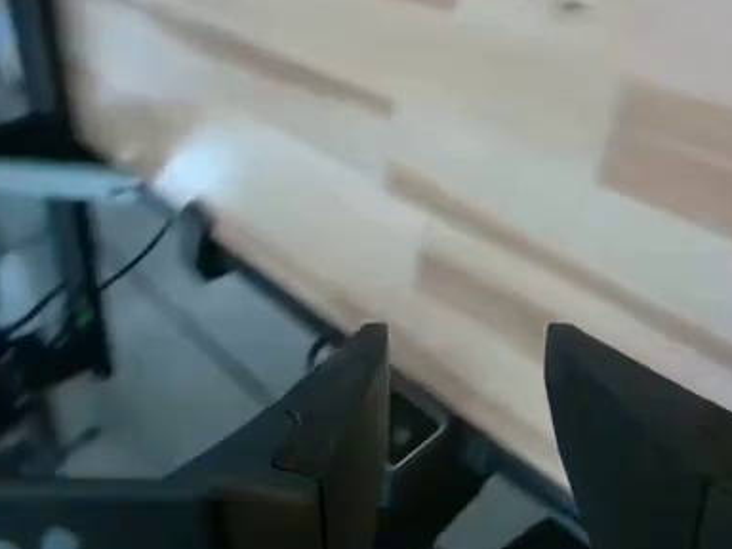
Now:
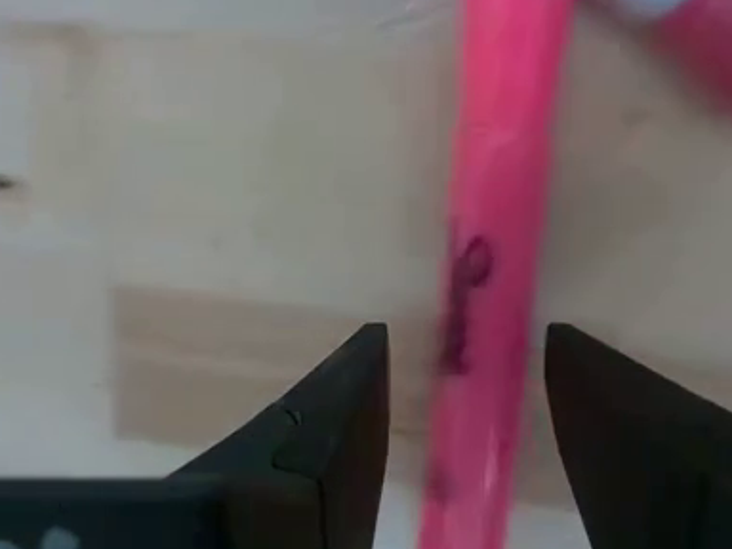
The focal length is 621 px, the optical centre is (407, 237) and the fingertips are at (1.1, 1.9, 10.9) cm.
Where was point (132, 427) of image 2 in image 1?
[613, 180]
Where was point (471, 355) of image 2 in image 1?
out of view
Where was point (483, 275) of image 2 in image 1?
out of view
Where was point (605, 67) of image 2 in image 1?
out of view
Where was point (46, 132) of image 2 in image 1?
out of view
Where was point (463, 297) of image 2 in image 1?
out of view
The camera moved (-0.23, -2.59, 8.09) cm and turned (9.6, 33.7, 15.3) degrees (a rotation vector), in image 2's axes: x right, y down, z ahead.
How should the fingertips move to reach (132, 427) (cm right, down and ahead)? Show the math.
In image 1: (613, 180)
Lens distortion: small
With the camera's turn undone = (613, 180) rotated by (-9.6, -33.7, -15.3) degrees = (232, 284)
Parallax in y = 284 - 427 = -143 px
Pixels from centre = 284 - 237 = 47 px
Depth = (focal length * move down - pixels from centre * move ahead) / parallax = (621 * (-2.59) - 47 * 8.09) / (-143) = (-1608.39 - 380.23) / (-143) = -1988.62 / (-143) = 13.9 cm
Right of the camera = (x - centre x) * depth / focal length = (132 - 407) * 13.9 / 621 = -6.2 cm
Down from the camera = (y - centre y) * depth / focal length = (427 - 237) * 13.9 / 621 = 4.3 cm
Offset = (right, down, depth) - fingertips = (-6.2, 4.3, 13.9) - (1.1, 1.9, 10.9) = (-7.3, 2.4, 3.0) cm
Is that point where the fingertips would close? no
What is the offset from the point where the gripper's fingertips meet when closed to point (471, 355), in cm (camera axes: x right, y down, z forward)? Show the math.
In image 1: out of view, so can't triangulate
Estimated depth ~ 10.5 cm
Right of the camera = (x - centre x) * depth / focal length = (471 - 407) * 10.5 / 621 = 1.1 cm
Down from the camera = (y - centre y) * depth / focal length = (355 - 237) * 10.5 / 621 = 2.0 cm
Offset = (right, down, depth) - fingertips = (1.1, 2.0, 10.5) - (1.1, 1.9, 10.9) = (0.0, 0.1, -0.4) cm
Is that point where the fingertips would close? yes
